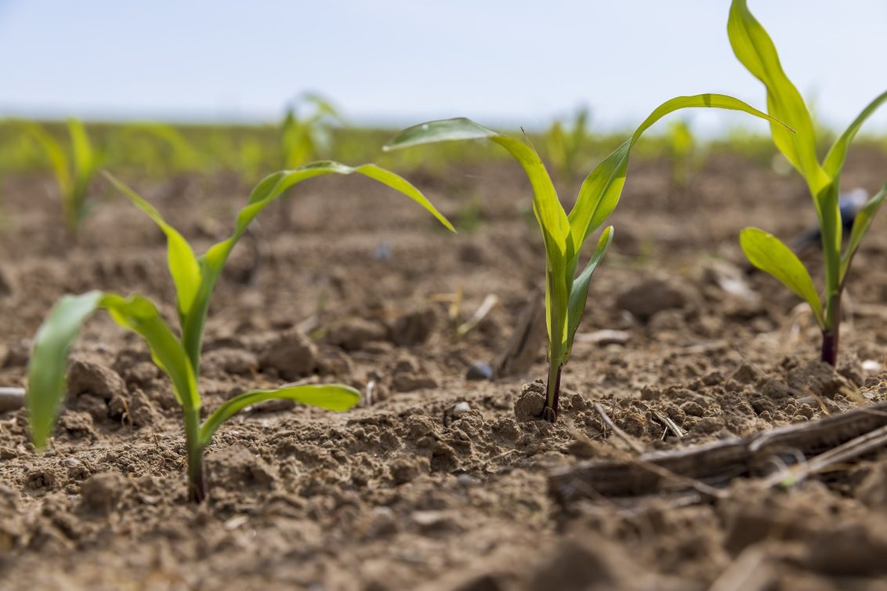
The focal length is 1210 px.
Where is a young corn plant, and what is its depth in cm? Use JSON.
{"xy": [189, 321], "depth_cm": 51.7}
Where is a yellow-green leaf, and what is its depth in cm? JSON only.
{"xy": [289, 393], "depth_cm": 51.1}
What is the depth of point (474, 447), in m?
0.570
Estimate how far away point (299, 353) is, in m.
0.754
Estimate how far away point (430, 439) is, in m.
0.569
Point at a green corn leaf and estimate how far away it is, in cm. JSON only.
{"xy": [254, 209], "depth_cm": 49.8}
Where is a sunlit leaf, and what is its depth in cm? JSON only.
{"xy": [617, 165], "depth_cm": 57.0}
